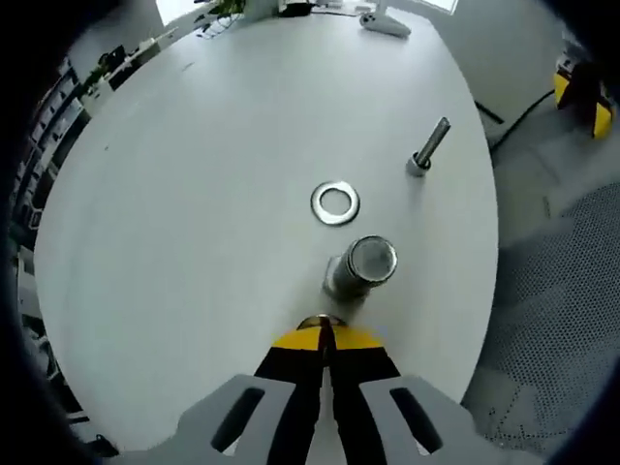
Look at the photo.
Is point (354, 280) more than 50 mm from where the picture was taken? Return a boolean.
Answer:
True
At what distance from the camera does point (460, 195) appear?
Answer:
164 mm
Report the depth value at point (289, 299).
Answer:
134 mm
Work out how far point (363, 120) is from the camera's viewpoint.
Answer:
187 mm
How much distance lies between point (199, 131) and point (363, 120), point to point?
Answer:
185 mm
